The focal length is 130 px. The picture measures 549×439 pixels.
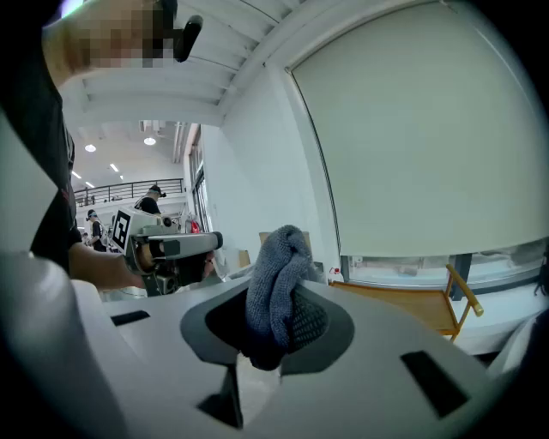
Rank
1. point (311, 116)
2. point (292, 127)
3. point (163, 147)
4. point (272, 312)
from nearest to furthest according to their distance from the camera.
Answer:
point (272, 312) → point (292, 127) → point (311, 116) → point (163, 147)

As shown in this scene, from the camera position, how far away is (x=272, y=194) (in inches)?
43.37

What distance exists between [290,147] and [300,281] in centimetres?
97.4

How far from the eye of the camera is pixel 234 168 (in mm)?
1539

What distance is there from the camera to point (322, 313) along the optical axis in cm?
6.0

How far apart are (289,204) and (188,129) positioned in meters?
5.18

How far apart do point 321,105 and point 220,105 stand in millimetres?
1541

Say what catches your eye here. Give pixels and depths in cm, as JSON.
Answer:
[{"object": "cloth", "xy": [277, 279], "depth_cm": 7.8}]

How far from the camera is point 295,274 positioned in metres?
0.08

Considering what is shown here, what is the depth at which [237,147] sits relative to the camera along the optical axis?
1441 millimetres

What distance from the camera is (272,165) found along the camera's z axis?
3.462ft

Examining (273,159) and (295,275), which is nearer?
(295,275)

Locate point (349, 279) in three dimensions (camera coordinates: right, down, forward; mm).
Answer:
(698, 589, 1006)

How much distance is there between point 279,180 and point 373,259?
1199 millimetres

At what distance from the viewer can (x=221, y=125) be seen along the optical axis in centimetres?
172.1

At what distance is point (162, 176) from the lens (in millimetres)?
4686

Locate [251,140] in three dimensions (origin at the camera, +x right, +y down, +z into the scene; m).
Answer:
(-0.221, -0.773, 1.218)

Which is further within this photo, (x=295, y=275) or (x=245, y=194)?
(x=245, y=194)
